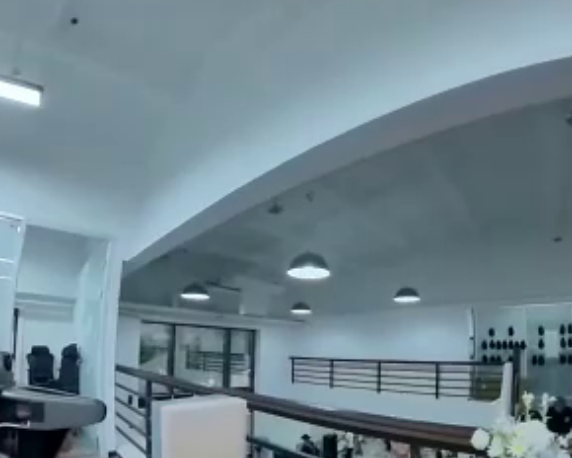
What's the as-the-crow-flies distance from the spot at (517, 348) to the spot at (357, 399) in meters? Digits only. 3.66
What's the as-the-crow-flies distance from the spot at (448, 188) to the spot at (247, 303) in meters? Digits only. 4.40
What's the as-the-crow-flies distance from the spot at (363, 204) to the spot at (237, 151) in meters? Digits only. 2.91
